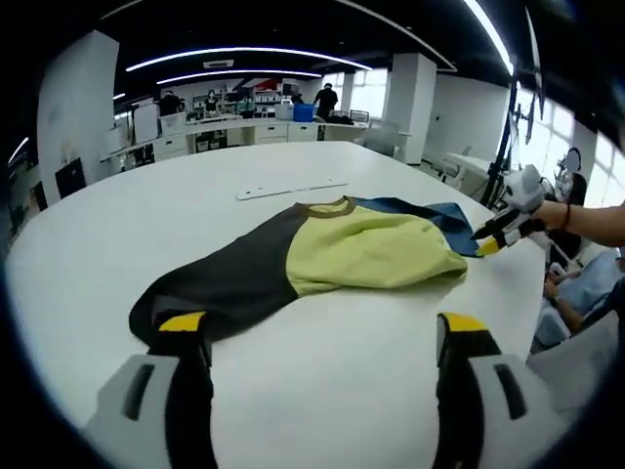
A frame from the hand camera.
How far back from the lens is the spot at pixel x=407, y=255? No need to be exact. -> about 27 cm
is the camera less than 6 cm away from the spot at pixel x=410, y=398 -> no
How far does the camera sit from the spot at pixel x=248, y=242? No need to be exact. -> about 31 cm
